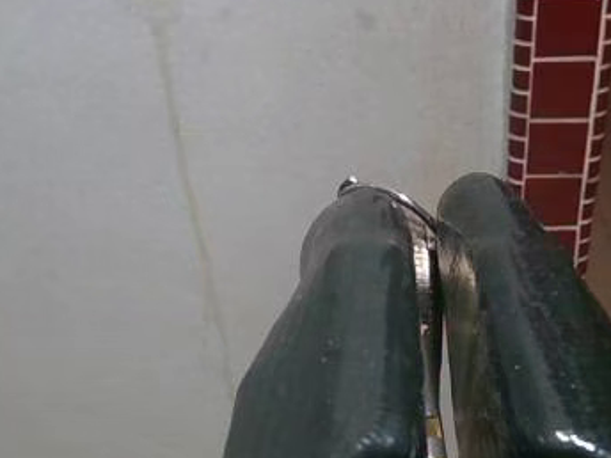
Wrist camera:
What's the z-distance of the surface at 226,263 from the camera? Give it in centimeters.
Close to 74.1cm.
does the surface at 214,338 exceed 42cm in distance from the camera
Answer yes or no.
yes
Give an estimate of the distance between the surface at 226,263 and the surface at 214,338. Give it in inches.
Around 4.0in.
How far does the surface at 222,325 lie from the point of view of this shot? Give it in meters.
About 0.785m from the camera.
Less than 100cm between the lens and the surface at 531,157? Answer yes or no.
yes
